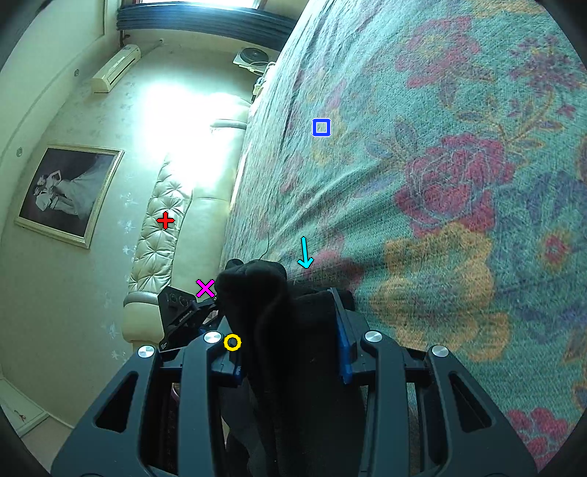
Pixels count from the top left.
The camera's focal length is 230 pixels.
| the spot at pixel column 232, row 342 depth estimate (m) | 0.085 |
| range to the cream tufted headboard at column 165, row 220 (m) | 1.247 |
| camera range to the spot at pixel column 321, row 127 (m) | 0.266 |
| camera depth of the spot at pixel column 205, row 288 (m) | 1.158 |
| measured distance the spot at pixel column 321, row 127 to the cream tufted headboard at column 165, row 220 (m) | 1.296 |
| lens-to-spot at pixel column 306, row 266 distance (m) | 0.234 |
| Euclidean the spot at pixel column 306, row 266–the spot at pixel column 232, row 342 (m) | 0.155 |
